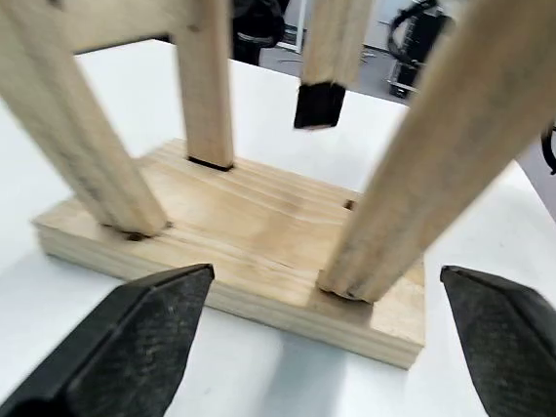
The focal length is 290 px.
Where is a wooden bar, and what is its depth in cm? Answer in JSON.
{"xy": [204, 41], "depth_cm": 18.0}
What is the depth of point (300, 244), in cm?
18.8
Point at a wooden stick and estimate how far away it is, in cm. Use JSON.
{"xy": [507, 31], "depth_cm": 6.1}
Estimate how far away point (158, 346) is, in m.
0.07
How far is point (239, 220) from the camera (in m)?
0.20
